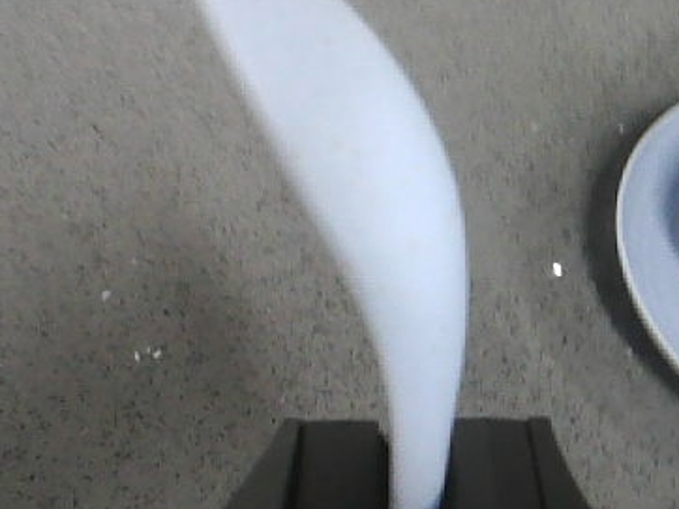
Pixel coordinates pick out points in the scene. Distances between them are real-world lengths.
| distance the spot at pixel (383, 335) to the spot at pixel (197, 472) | 29.1 centimeters |
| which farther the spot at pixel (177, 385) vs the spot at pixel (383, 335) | The spot at pixel (177, 385) |
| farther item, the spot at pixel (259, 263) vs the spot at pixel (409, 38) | The spot at pixel (409, 38) |
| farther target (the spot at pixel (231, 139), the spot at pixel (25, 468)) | The spot at pixel (231, 139) |
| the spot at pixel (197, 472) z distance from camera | 37.5 centimeters |
